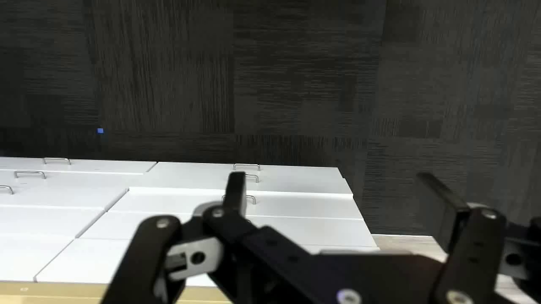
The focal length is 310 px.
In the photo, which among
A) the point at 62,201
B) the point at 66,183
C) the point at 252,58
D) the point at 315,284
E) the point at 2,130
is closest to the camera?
the point at 315,284

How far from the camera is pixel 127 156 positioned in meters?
1.56

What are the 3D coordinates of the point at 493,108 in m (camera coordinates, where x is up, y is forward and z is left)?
(0.206, 1.438, -1.026)

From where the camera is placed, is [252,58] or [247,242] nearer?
[247,242]

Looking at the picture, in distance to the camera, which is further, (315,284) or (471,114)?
(471,114)

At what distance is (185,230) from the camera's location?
0.370 feet

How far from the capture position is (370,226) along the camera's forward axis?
1.65 metres

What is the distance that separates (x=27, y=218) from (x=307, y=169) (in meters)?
1.00

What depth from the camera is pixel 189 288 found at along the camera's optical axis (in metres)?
0.65

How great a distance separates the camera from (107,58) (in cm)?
141.0

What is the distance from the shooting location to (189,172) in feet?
4.29

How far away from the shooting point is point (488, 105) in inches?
56.46

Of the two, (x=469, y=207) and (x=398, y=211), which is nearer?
(x=469, y=207)

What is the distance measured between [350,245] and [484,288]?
2.599 ft

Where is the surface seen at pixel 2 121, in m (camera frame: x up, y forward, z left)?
(0.155, 1.516, 1.316)

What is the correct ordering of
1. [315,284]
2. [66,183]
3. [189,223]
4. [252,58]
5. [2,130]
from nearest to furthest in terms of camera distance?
[315,284] → [189,223] → [66,183] → [252,58] → [2,130]

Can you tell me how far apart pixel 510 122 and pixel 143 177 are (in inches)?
65.40

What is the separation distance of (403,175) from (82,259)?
138.1 centimetres

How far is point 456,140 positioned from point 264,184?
0.98 metres

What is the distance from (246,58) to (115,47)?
592 mm

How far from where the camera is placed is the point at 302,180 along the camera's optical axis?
1.25 meters

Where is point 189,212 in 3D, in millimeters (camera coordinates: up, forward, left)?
(-186, 964, 259)

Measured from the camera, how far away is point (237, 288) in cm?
10.0
